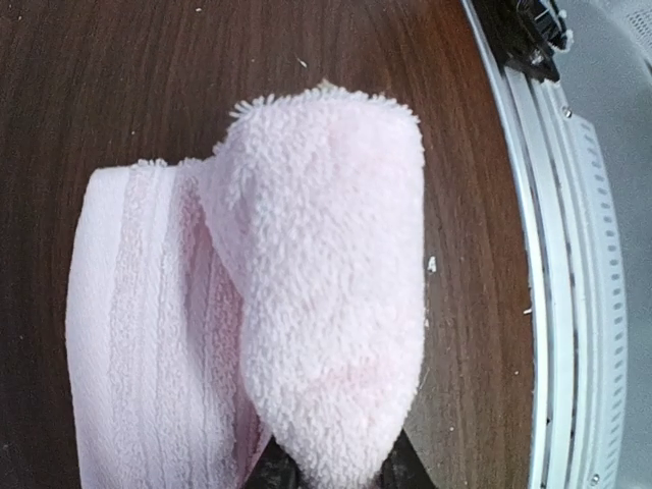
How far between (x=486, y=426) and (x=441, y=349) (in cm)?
5.2

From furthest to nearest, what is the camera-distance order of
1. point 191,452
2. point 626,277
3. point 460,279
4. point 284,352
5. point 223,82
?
point 626,277
point 460,279
point 223,82
point 191,452
point 284,352

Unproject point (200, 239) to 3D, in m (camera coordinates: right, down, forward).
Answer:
(-0.038, -0.004, 0.091)

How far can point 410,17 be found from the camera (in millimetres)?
165

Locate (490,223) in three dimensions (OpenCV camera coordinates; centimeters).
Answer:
(7.8, -1.5, 15.8)

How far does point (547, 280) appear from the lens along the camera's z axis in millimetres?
170

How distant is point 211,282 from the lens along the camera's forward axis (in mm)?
90

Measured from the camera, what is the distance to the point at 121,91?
107 mm

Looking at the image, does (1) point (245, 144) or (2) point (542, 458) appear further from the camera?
(2) point (542, 458)

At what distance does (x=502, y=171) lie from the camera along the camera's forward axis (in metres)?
0.168

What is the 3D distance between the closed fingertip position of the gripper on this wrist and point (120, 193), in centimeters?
10.0

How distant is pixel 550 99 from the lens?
199 millimetres

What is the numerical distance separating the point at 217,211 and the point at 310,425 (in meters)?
0.054

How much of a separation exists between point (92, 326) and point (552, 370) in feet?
0.720

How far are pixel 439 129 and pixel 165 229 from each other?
131 mm

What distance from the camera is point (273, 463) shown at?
6.7 cm

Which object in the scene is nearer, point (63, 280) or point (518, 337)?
point (63, 280)

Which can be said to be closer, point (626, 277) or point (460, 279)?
point (460, 279)

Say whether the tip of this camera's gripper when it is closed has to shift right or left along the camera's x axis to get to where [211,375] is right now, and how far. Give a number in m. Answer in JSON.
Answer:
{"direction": "left", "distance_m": 0.036}

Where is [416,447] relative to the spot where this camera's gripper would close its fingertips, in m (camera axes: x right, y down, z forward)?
(0.034, 0.030, 0.035)

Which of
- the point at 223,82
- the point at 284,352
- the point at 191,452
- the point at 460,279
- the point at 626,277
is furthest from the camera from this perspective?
the point at 626,277

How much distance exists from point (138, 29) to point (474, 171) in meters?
0.174

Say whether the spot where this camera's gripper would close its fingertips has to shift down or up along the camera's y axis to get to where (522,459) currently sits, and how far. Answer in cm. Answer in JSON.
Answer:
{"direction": "down", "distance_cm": 6.2}

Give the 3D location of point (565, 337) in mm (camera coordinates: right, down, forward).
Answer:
(139, 50, 171)

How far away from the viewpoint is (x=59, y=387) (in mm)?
86

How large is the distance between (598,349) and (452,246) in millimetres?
149

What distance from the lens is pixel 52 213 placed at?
0.093m
